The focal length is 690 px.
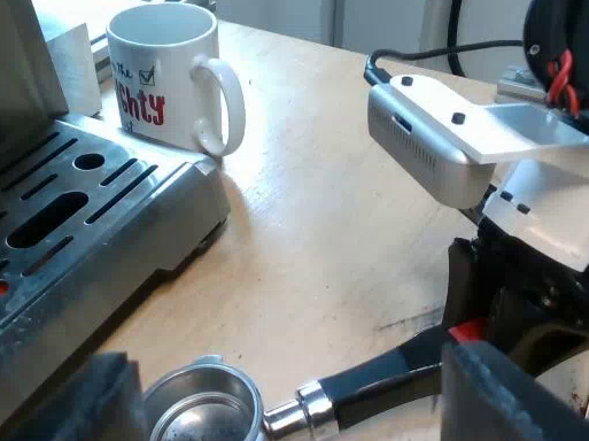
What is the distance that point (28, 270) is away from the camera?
1.169 ft

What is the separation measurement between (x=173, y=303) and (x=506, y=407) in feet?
1.12

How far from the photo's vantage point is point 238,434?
0.31 m

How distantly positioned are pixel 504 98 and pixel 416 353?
35.0 centimetres

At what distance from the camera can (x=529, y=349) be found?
0.31m

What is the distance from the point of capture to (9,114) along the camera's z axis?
44.7 cm

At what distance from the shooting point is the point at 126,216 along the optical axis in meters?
0.39

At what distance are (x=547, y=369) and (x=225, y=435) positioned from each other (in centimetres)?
15.1

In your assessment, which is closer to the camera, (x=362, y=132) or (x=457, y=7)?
(x=362, y=132)

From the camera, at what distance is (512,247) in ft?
1.00

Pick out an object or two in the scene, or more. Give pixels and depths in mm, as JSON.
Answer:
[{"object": "table", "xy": [348, 214], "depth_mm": 494}, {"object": "espresso machine", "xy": [26, 249], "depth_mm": 368}, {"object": "holder", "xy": [204, 419], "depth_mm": 317}, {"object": "mug", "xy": [170, 71], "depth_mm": 495}]

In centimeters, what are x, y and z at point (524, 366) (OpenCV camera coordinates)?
(10.5, 6.7, 32.2)

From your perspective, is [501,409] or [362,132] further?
[362,132]

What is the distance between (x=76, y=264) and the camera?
1.182ft

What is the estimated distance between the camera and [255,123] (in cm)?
58.9

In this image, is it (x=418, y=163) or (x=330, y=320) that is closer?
(x=418, y=163)

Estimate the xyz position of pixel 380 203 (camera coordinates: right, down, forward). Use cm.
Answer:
(6.2, -1.2, 50.3)

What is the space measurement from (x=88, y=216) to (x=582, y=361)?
288 millimetres
